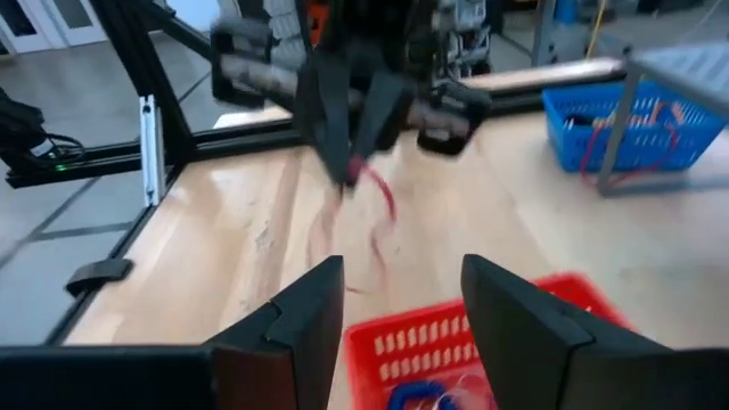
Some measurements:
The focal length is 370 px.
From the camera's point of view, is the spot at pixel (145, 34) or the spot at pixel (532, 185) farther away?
the spot at pixel (145, 34)
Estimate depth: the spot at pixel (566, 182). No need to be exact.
40 cm
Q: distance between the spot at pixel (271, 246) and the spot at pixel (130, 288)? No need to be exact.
14 cm
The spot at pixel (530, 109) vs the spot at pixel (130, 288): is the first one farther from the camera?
yes
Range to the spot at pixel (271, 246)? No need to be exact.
38 cm
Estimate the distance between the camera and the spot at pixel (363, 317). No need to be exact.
29 cm
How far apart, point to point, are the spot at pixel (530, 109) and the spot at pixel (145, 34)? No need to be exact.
53 cm
